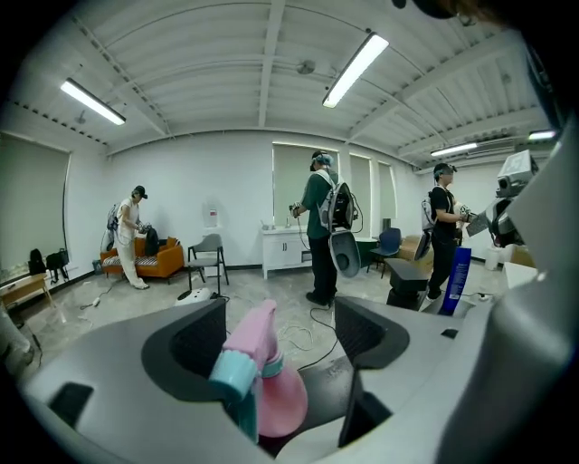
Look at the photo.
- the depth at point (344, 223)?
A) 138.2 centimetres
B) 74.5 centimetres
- A)
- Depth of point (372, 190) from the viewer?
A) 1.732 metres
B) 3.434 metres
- B)
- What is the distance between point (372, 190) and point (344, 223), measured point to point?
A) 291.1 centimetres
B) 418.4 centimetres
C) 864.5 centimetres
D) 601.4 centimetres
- A)
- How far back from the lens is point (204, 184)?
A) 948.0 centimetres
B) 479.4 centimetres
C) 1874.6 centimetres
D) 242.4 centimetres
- D)
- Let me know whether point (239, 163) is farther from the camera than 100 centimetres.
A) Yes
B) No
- A)
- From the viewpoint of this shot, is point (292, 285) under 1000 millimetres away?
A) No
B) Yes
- A)
